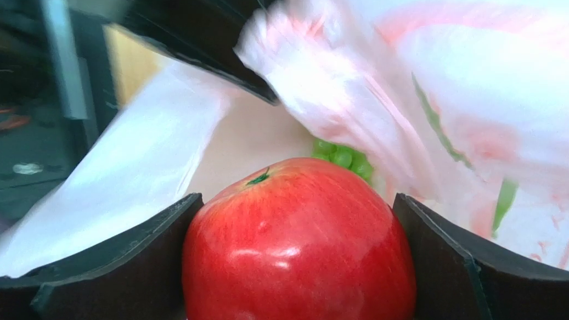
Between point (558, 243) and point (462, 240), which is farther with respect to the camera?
point (558, 243)

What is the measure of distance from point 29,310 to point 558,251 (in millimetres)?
364

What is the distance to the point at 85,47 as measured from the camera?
33.9 centimetres

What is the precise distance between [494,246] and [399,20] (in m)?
0.285

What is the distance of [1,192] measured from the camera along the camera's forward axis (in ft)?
1.068

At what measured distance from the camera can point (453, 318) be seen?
8.8cm

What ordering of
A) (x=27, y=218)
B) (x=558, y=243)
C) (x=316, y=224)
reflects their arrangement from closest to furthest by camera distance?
(x=316, y=224) < (x=558, y=243) < (x=27, y=218)

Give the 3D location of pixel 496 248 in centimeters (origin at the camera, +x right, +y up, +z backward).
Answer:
(5.4, -2.3, -8.7)

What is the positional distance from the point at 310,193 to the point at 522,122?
10.72 inches

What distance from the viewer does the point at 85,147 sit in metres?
0.334

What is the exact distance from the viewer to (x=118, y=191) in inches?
13.02

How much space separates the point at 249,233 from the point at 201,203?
43 millimetres

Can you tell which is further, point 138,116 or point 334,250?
point 138,116

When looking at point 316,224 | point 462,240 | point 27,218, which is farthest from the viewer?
point 27,218

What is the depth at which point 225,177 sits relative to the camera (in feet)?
1.131

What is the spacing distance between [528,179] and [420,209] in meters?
0.254

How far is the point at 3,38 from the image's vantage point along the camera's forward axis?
282mm

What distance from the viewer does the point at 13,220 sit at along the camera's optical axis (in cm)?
32.6

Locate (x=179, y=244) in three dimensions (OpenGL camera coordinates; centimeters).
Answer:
(-3.6, -2.9, -12.2)

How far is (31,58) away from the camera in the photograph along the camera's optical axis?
30.7 centimetres

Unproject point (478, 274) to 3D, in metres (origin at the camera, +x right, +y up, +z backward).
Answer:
(0.042, -0.025, -0.075)

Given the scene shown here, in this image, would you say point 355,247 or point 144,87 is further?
point 144,87

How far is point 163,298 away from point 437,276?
8.1 centimetres
